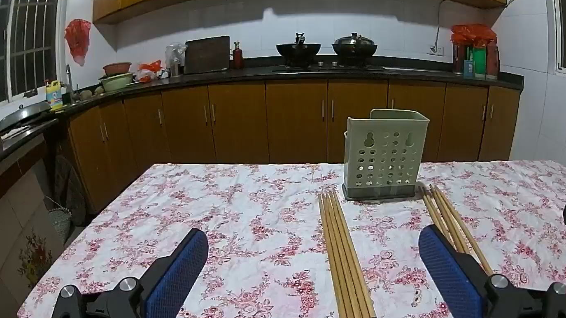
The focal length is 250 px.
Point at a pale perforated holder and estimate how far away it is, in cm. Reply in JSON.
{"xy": [384, 146], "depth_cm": 39.3}
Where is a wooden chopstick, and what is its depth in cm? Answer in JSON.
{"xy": [359, 279], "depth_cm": 26.4}
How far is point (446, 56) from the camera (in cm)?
194.0
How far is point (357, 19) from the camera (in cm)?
185.3
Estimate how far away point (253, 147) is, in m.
1.650
